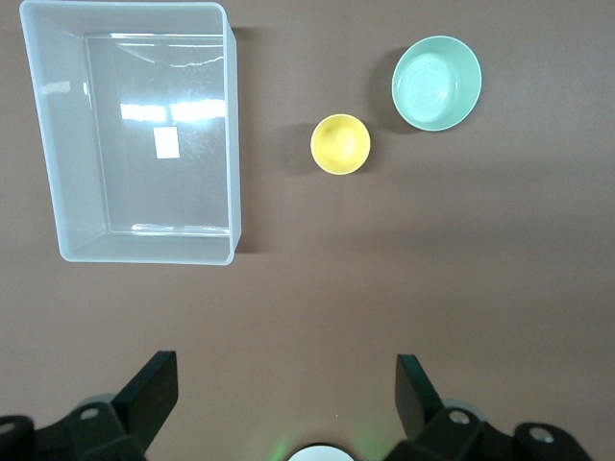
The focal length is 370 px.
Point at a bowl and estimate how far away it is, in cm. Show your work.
Position in the image: (436, 76)
Endpoints: (405, 52), (467, 114)
Size in the image = sqrt((467 - 405)^2 + (114 - 52)^2) = 88 px
Real size ≈ 12.1 cm
Depth = focal length * real size / size in the image = 370 * 12.1 / 88 = 50.9 cm
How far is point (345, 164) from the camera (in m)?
0.555
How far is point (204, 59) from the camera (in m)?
0.532
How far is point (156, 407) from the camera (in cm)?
13.1
